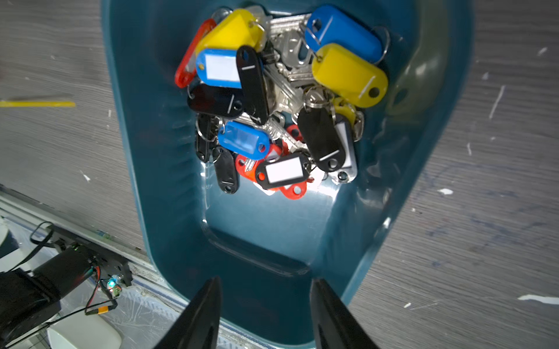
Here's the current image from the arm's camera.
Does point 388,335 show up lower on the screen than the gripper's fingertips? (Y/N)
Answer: Y
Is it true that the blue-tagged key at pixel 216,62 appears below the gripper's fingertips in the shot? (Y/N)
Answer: N
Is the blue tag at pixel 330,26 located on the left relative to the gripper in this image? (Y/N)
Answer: N
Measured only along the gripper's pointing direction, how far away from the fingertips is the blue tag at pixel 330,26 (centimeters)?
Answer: about 7.1 cm
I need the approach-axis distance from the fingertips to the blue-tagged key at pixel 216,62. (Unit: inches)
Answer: about 3.2 in
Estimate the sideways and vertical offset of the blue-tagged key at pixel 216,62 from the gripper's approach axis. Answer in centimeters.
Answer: 3.7 cm to the left and 9.2 cm up
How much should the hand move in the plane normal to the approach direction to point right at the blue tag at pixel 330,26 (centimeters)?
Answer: 3.3 cm to the right and 10.9 cm up
